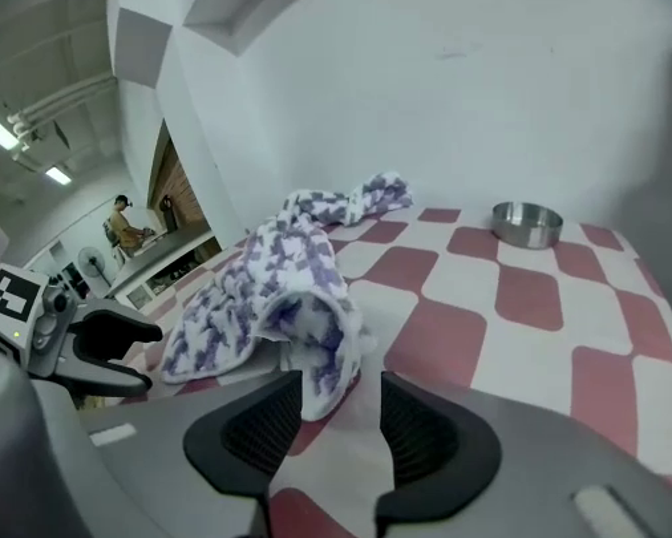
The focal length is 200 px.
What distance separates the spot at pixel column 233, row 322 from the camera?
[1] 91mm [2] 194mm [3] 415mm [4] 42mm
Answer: [2] 194mm
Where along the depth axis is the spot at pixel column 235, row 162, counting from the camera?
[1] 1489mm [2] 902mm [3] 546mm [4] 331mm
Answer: [3] 546mm
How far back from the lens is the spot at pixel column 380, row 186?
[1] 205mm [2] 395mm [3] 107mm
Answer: [2] 395mm
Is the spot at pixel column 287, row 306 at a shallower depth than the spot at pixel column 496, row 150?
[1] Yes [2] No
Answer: [1] Yes
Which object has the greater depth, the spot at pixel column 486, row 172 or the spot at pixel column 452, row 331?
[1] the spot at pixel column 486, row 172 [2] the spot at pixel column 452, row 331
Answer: [1] the spot at pixel column 486, row 172
